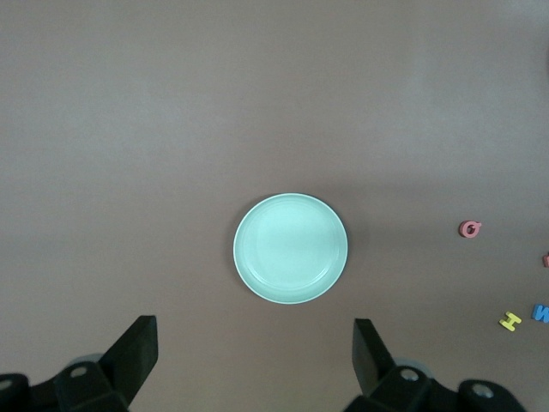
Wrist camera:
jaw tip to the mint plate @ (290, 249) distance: 43.8 centimeters
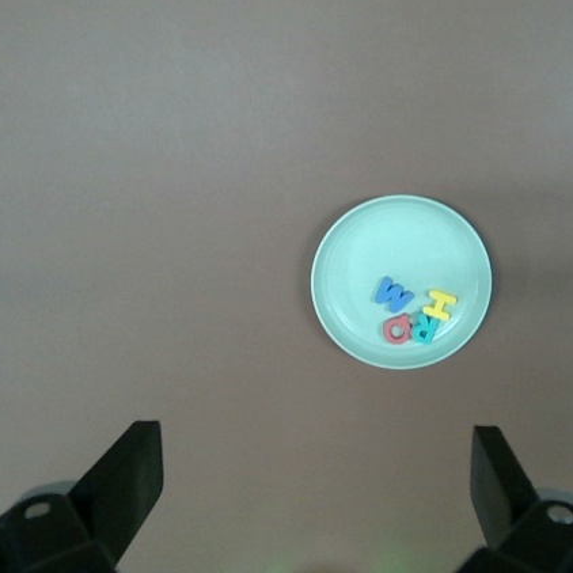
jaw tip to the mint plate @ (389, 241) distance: 44.2 centimeters
